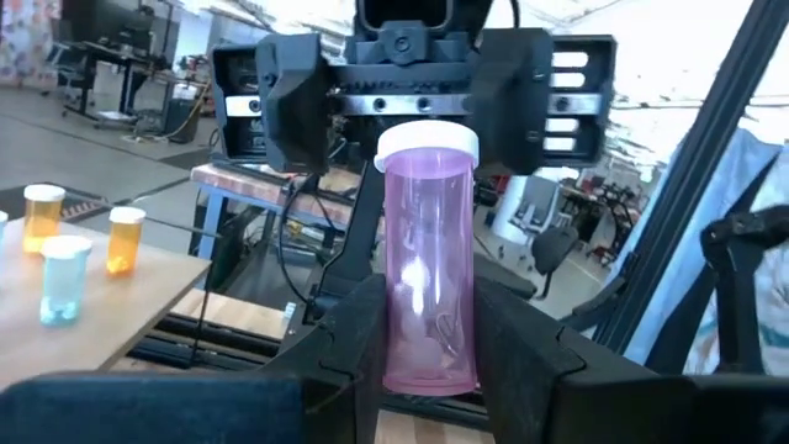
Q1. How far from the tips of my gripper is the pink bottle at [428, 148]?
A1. 1.6in.

